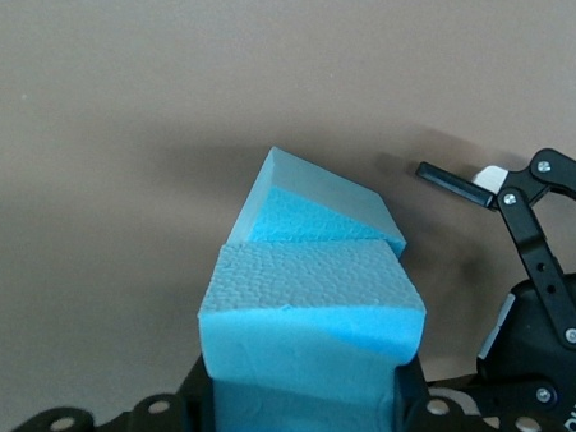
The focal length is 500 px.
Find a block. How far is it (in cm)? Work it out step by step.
Location: (310, 324)
Endpoints: (205, 359), (413, 357)
Size in pixels = sqrt((413 - 205)^2 + (359 - 357)^2) = 208 px
True size ≈ 5.3 cm
Depth = focal length * true size / size in pixels = 500 * 5.3 / 208 = 12.7 cm
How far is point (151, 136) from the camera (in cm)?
22.5
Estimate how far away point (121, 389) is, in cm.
26.3
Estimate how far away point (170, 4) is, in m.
0.210
